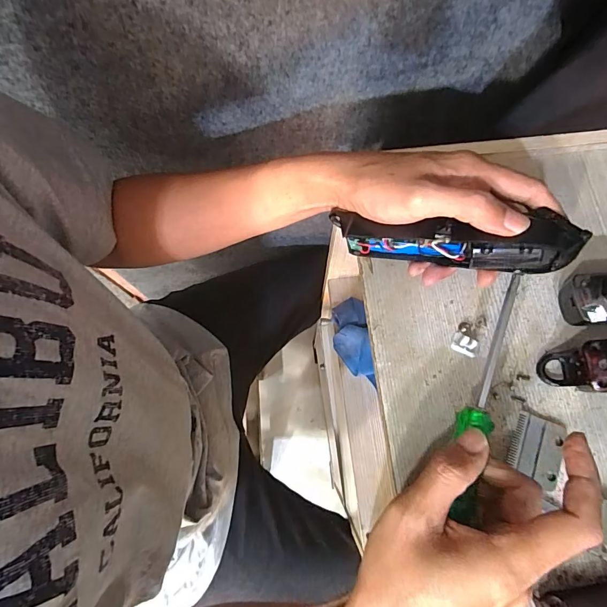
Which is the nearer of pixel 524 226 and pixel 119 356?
pixel 524 226

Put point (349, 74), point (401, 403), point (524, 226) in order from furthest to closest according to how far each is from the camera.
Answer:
point (349, 74) > point (401, 403) > point (524, 226)

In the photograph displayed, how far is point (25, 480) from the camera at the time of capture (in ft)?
0.73

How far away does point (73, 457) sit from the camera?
0.27m

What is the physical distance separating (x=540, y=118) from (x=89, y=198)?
38.6 cm

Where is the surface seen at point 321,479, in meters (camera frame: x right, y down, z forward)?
(0.049, 0.477, 1.076)

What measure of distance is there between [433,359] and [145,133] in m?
0.38

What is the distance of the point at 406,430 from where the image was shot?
0.29 metres

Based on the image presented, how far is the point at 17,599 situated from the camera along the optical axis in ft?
0.67

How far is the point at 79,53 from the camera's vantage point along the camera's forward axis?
34.0 centimetres

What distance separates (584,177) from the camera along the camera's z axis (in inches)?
13.40

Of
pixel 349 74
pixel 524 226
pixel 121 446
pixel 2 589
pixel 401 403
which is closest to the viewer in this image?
pixel 2 589

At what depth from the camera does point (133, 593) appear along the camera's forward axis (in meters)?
0.39

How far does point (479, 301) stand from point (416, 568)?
0.637ft

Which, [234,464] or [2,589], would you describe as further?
[234,464]

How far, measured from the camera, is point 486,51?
394 mm

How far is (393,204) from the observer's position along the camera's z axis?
263 millimetres

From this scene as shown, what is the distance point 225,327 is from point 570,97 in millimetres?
521

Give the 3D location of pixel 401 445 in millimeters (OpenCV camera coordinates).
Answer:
(70, 102, 285)

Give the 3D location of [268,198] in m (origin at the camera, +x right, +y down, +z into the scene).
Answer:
(-0.028, -0.086, 0.326)

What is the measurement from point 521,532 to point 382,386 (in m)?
0.12

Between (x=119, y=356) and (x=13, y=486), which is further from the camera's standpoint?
(x=119, y=356)

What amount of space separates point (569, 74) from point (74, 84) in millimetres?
413
